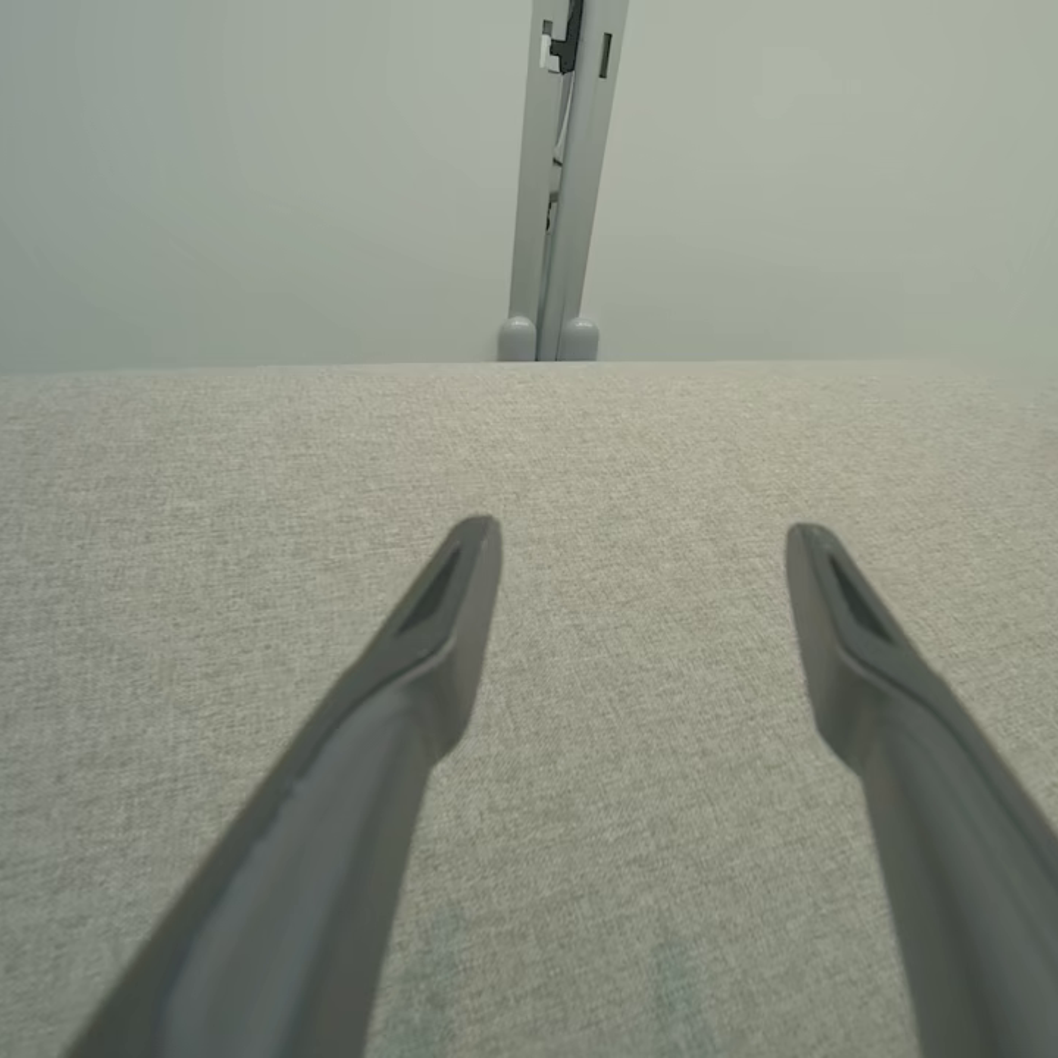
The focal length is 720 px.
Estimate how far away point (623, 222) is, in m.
0.720
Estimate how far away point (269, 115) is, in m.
0.557
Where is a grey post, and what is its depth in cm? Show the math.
Location: (559, 178)
Edges: (519, 176), (600, 183)
Span in the image = √((600 - 519)² + (183 - 176)²) = 81 px
Real span ≈ 7.7 cm
Distance = focal length · real span / span in the image = 720 · 7.7 / 81 = 68.4 cm
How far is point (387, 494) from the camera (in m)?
0.252
